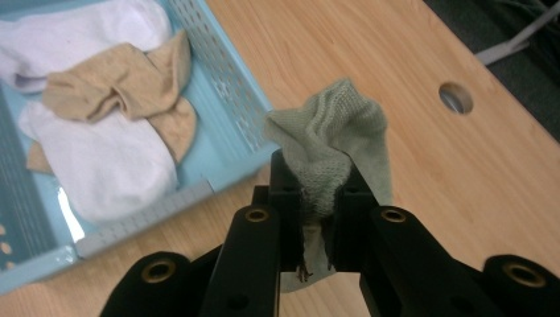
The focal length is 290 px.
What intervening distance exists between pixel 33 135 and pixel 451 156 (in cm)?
41.7

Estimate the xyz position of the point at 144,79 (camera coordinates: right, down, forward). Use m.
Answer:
(-0.127, -0.074, 0.269)

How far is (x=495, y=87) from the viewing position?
39.2 cm

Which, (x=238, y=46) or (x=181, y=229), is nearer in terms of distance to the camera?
(x=181, y=229)

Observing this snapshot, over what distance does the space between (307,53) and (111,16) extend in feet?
0.723

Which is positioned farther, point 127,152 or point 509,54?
point 509,54

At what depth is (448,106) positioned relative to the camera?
36.3 centimetres

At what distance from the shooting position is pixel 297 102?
31.9cm

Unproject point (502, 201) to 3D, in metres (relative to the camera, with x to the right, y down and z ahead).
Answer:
(0.253, 0.049, 0.323)

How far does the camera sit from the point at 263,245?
0.203 feet

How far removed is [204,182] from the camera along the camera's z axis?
18.2 centimetres

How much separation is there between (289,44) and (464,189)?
0.263m

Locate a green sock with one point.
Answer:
(333,140)

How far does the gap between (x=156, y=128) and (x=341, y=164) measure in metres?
0.221

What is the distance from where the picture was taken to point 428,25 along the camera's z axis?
0.416m

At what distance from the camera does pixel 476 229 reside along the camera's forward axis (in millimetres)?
303

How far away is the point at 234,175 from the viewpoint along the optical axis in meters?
0.188

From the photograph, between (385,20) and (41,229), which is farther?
(385,20)
